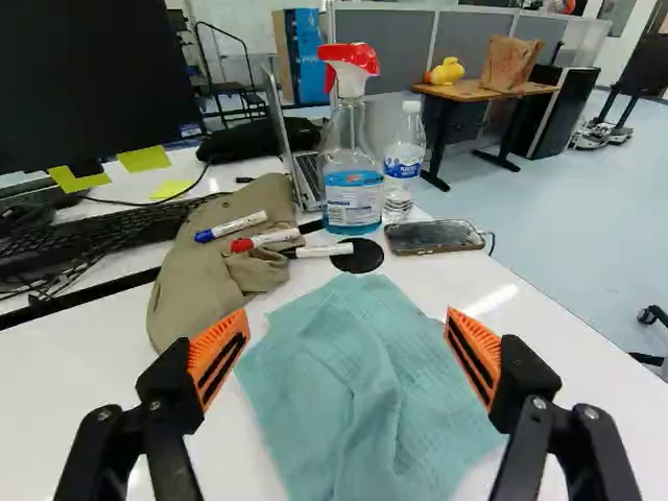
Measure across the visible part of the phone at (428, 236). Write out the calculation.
Real span ≈ 16.5 cm
Endpoints: (387, 240), (479, 233)
Span in the image = √((479 - 387)² + (240 - 233)²) = 92 px
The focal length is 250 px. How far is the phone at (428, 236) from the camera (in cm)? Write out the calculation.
Depth = focal length · real span / span in the image = 250 · 16.5 / 92 = 44.8 cm
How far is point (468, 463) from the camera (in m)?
0.208
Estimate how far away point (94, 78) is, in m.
0.325
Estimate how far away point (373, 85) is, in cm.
192.7
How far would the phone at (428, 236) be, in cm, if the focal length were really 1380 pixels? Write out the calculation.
Depth = focal length · real span / span in the image = 1380 · 16.5 / 92 = 247.5 cm
